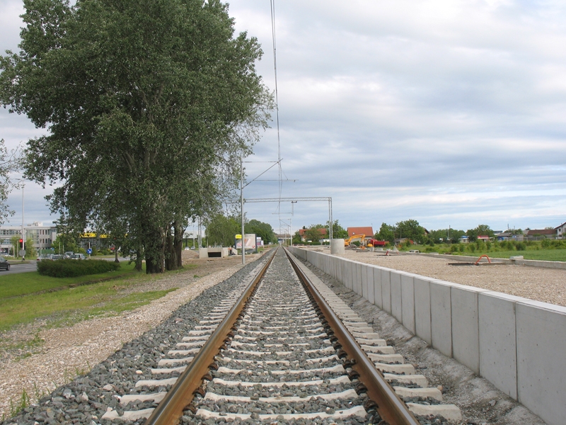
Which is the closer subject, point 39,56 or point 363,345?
point 363,345

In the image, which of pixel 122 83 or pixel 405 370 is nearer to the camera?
pixel 405 370

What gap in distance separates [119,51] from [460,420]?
903 inches

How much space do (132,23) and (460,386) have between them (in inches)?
894

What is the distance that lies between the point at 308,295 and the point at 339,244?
96.9 ft

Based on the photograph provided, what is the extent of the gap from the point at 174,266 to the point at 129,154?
34.6 feet

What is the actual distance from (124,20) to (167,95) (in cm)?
413

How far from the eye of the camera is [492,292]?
17.5 ft

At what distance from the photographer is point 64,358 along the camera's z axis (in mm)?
7297

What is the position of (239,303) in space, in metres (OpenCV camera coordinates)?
(-1.02, 2.14, 11.14)

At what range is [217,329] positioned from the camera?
767 cm

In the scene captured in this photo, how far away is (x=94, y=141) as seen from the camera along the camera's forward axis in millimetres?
25188

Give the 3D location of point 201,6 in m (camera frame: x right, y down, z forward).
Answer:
(-4.58, -11.67, 26.83)

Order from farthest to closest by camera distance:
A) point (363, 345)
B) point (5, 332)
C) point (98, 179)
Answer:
1. point (98, 179)
2. point (5, 332)
3. point (363, 345)

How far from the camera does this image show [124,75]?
2480cm

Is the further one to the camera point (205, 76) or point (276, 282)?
point (205, 76)

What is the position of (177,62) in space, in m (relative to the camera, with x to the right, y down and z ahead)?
(-5.39, -7.63, 24.17)

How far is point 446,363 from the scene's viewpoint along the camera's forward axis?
611 centimetres

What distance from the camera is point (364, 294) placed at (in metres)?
13.1

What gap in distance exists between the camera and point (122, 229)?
2645 cm

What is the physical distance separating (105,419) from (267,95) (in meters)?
32.2

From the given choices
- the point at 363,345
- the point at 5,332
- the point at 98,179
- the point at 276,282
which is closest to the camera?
the point at 363,345

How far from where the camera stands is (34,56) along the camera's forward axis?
25578mm
